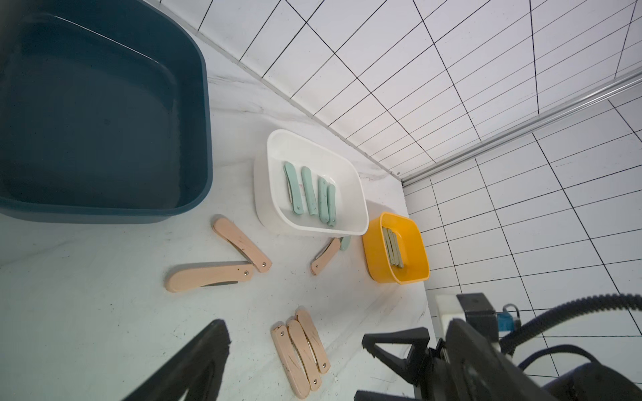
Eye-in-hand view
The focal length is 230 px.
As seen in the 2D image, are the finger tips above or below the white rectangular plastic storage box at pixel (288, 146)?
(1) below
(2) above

(1)

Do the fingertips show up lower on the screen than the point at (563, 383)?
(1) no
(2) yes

(1)

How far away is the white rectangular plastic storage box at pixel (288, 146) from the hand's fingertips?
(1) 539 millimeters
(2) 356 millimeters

(2)

